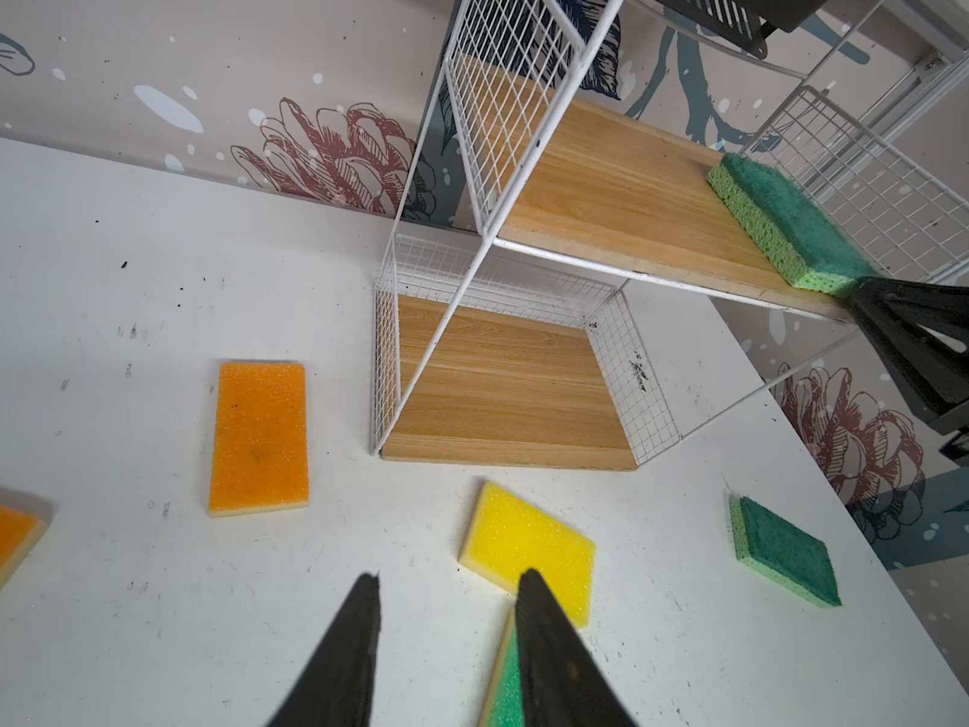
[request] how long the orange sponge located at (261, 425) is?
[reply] Maybe 11.6 centimetres.
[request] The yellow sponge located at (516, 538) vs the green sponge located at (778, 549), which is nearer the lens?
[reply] That's the yellow sponge.
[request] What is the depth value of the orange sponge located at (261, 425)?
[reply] Looks like 32.7 centimetres.
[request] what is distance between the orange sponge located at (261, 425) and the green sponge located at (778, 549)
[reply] 55.6 centimetres
